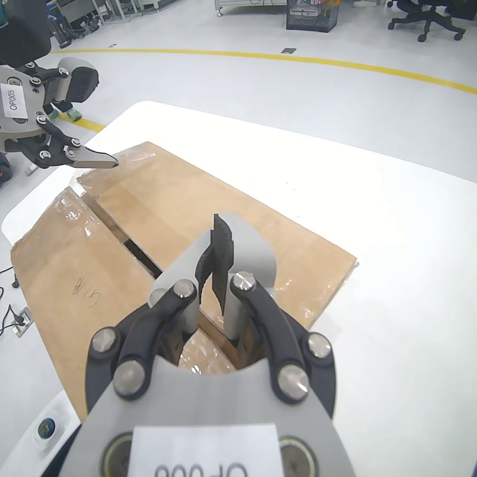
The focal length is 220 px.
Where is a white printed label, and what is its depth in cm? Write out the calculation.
Location: (13, 102)
Edge pixels: (2, 102), (24, 99)
Span in the image = √((24 − 2)² + (102 − 99)²) = 22 px
Physical span ≈ 1.8 cm
Distance = focal length × physical span / span in the image = 220 × 1.8 / 22 = 18.0 cm
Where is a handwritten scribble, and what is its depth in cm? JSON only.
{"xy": [85, 289], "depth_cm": 20.6}
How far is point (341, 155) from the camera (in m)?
0.438
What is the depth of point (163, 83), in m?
2.080
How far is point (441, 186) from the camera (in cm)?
35.3
